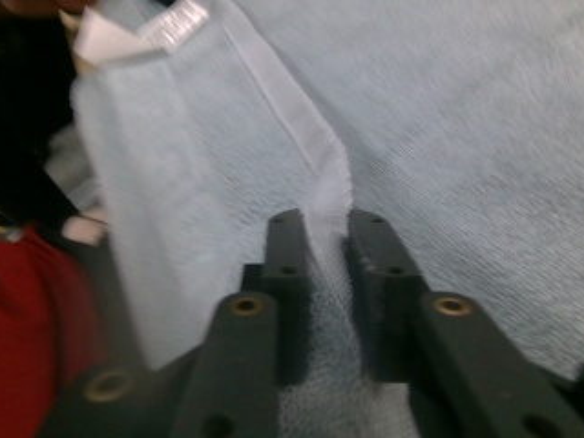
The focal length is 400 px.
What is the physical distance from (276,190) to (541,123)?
9.7 cm

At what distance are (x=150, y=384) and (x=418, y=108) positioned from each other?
14.6cm

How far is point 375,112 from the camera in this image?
172 millimetres

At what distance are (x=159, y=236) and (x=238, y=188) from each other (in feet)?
0.127

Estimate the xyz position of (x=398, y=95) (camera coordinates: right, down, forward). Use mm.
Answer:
(46, -53, 171)

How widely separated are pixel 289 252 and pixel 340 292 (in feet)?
0.077

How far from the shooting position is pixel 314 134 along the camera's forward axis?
0.566 feet

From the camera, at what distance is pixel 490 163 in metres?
0.128

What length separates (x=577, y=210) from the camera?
105 mm

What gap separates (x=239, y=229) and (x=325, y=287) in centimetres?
6.3

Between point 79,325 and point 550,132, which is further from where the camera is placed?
point 79,325

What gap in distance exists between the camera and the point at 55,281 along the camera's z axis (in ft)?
0.830

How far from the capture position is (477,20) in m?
0.178

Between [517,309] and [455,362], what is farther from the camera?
[517,309]

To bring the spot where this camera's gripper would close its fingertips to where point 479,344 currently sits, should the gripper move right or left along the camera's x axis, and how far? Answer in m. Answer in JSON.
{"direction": "right", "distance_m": 0.020}

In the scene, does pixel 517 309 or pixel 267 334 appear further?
pixel 517 309

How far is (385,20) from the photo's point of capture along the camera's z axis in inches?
7.96

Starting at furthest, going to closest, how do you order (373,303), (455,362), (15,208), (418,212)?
(15,208) > (418,212) > (373,303) > (455,362)

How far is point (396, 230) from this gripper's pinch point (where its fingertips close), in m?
0.028

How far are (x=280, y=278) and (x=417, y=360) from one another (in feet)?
0.096

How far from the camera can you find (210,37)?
235 millimetres

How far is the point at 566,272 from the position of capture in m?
0.097

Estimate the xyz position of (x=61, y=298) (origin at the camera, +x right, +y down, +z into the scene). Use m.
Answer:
(-0.143, 0.049, 0.244)

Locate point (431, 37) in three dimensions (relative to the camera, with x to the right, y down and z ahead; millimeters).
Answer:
(64, -84, 183)

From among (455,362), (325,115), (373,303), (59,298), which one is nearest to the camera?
(455,362)

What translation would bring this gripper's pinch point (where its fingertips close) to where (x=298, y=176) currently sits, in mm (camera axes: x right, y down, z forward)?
(-5, -24, 52)

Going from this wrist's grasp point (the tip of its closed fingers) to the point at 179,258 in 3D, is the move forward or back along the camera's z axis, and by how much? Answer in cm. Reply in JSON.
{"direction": "forward", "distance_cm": 4.5}
